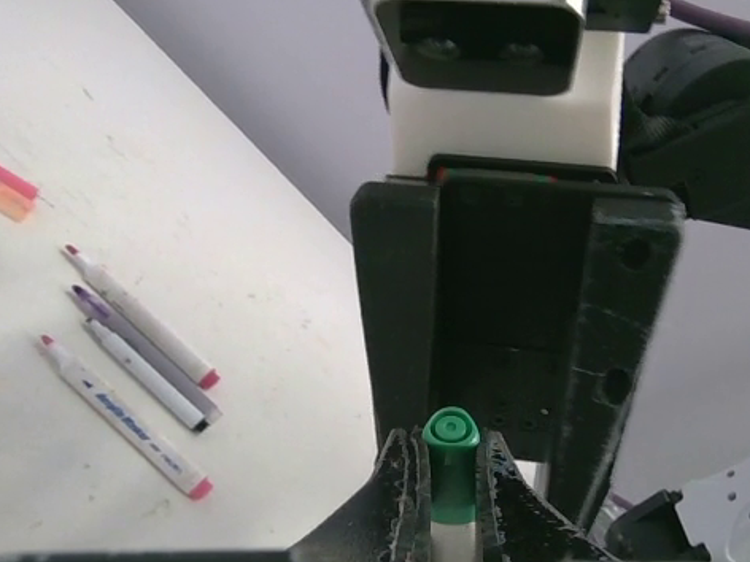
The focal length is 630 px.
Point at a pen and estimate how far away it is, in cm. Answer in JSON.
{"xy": [94, 391], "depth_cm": 30.3}
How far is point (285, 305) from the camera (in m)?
0.489
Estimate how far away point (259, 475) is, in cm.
35.9
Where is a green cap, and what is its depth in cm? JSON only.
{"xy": [450, 431], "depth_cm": 13.4}
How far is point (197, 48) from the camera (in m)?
0.635
